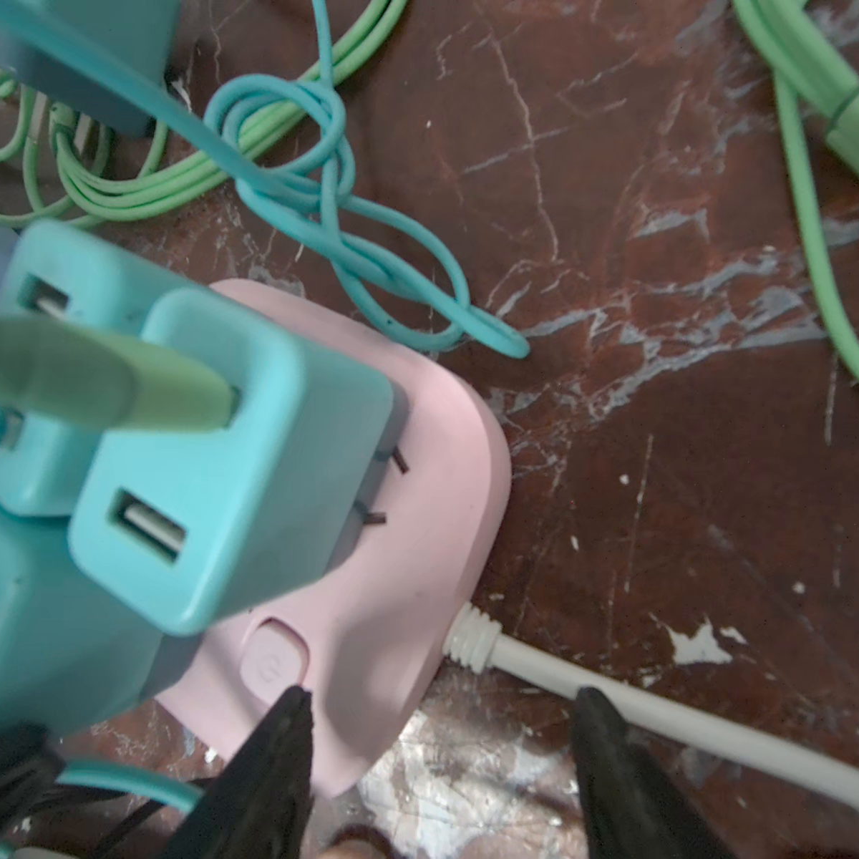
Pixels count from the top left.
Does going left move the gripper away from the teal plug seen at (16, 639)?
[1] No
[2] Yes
1
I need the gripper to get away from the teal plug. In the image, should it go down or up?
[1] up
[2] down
2
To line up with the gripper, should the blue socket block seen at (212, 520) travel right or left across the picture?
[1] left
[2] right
2
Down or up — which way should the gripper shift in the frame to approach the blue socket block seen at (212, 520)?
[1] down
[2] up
2
